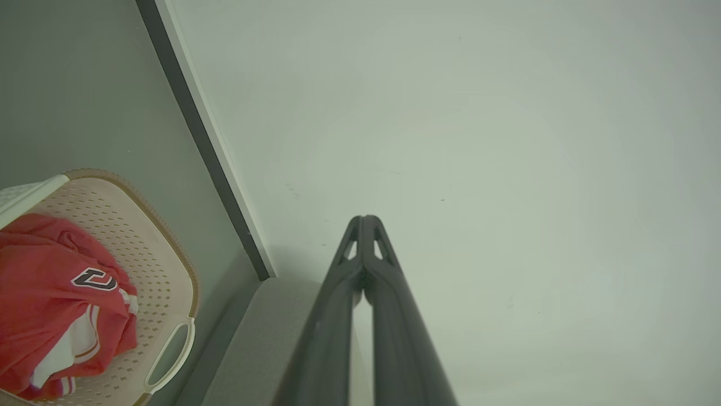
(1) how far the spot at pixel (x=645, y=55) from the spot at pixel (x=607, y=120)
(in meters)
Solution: 0.122 m
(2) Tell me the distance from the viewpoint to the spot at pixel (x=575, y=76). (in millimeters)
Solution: 500 mm
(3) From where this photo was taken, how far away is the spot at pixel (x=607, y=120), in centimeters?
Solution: 52.4 cm
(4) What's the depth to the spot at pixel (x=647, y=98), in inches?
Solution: 19.3 in
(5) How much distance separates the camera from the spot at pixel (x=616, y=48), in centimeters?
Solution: 46.2 cm
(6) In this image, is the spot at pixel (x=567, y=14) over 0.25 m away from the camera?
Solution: yes
